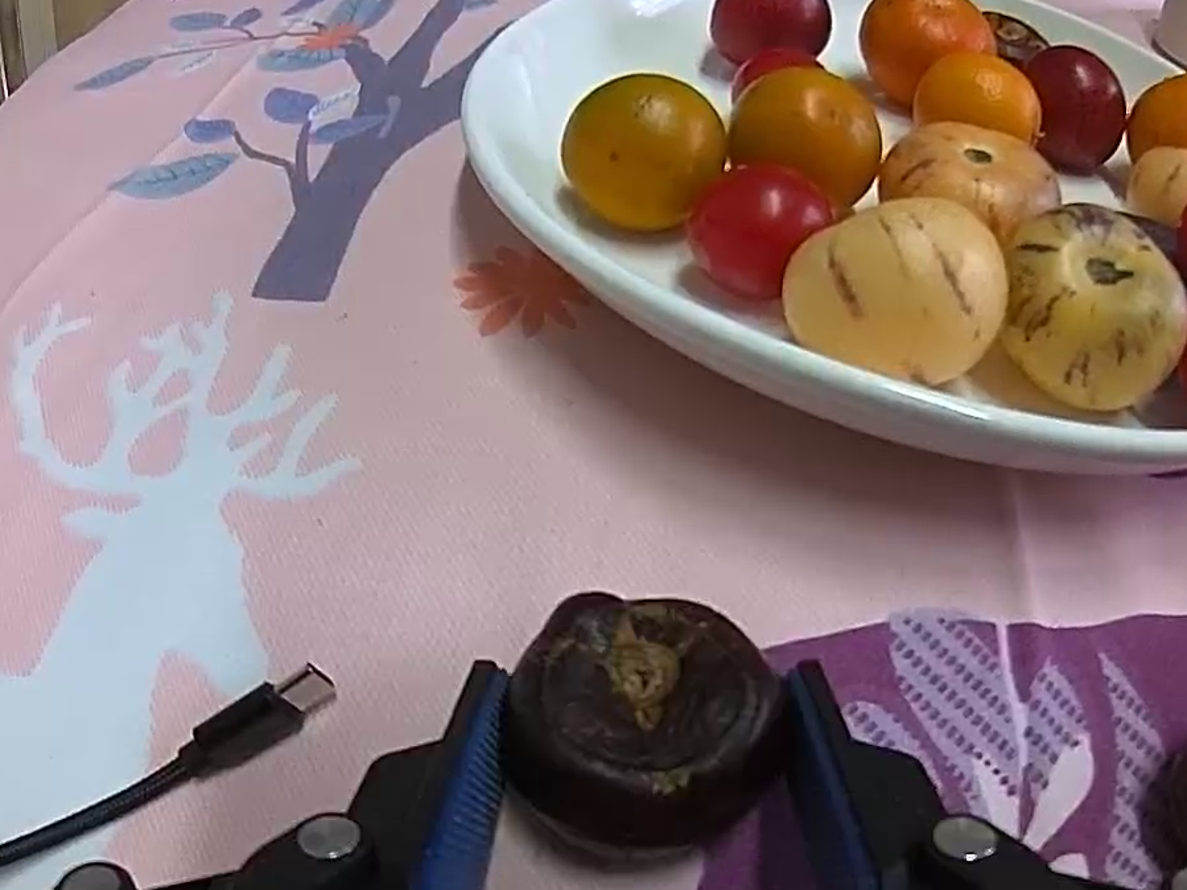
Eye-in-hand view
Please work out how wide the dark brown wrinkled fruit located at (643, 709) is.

~3.6cm

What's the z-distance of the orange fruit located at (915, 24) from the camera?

~21.0cm

